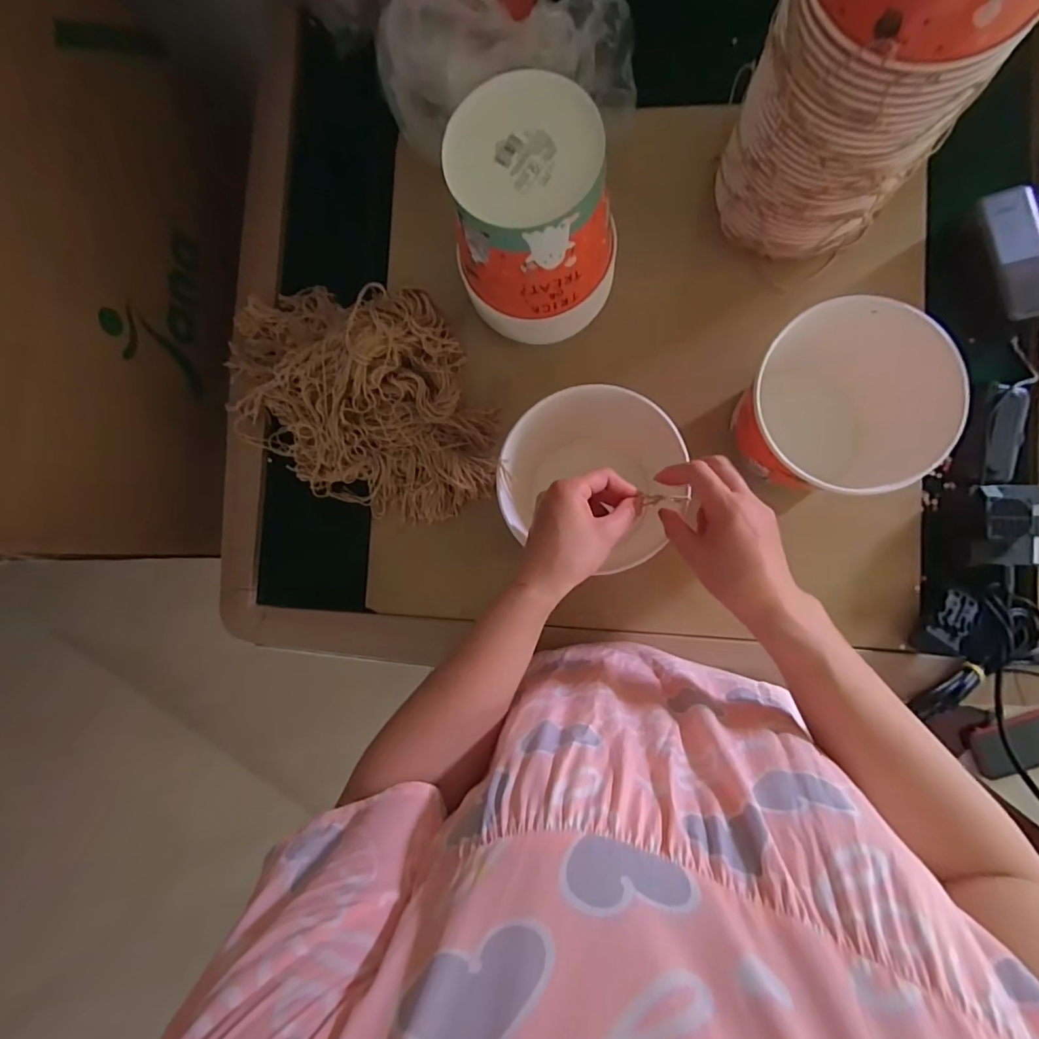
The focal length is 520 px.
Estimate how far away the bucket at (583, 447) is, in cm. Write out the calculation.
Edges: (498, 459), (688, 459)
Physical span ≈ 18.6 cm
Apparent span = 688 − 498 = 190 px
Distance from the camera = focal length × physical span / apparent span = 520 × 18.6 / 190 = 50.9 cm
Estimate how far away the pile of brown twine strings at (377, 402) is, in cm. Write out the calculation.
Edges: (234, 419), (491, 419)
Physical span ≈ 28.1 cm
Apparent span = 491 − 234 = 257 px
Distance from the camera = focal length × physical span / apparent span = 520 × 28.1 / 257 = 56.9 cm
